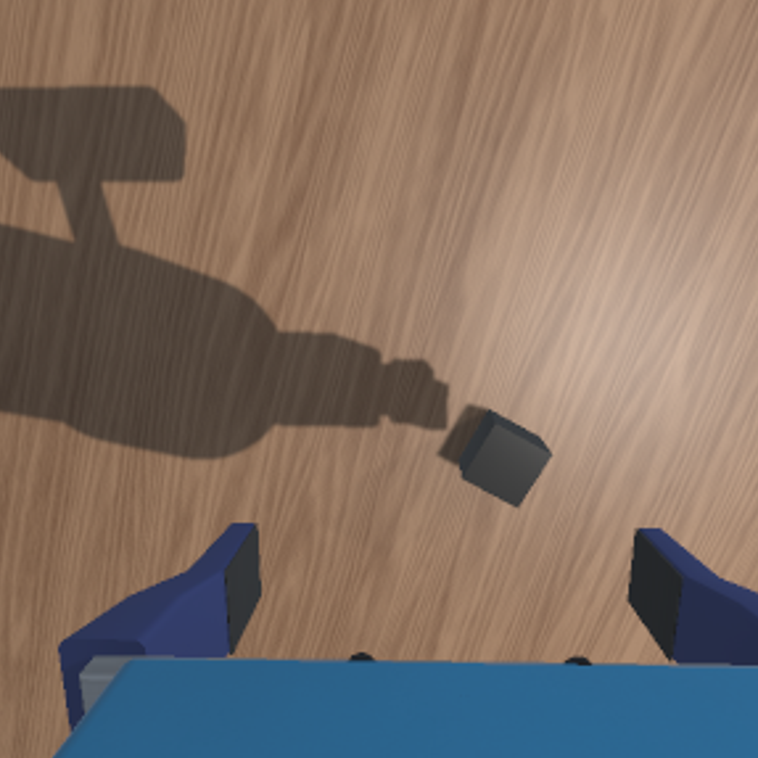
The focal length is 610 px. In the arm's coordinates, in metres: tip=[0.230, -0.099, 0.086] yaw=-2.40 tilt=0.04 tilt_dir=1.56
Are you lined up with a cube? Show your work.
Cube: at (503, 458)
Going straight down, the gripper lands at: (436, 429)
Gap right in the image ≈ 0.029 m
Gap up in the image ≈ -0.004 m
Image right, in the arm's axes = (cos(yaw), sin(yaw)) = (cos(-2.40), sin(-2.40)) = (-0.737, -0.675)
Image up, in the arm's axes = (-sin(yaw), cos(yaw)) = (0.675, -0.737)
Move = gap right × image right + gap up × image up = 0.029 × (-0.737, -0.675) + (-0.004) × (0.675, -0.737) = (-0.024, -0.017) m
Goal = tip + move = (0.230, -0.099) + (-0.024, -0.017) = (0.206, -0.116) m
Length of the move = √((-0.024)² + (-0.017)²) = 0.029 m
Lined up (within 0.02 m)? 0.029 ≥ 0.02, so no
